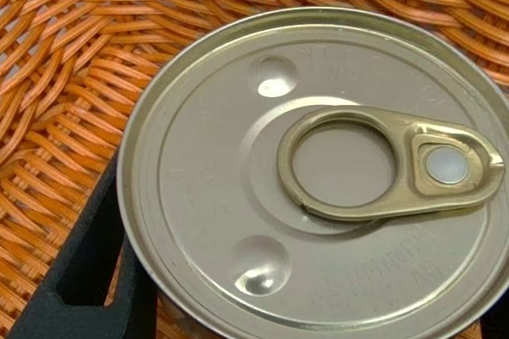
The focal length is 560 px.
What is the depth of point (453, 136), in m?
0.092
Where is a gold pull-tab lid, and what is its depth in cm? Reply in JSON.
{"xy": [448, 175], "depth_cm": 8.8}
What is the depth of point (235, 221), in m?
0.087
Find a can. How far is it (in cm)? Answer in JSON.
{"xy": [329, 173], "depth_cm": 9.0}
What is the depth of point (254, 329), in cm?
7.9
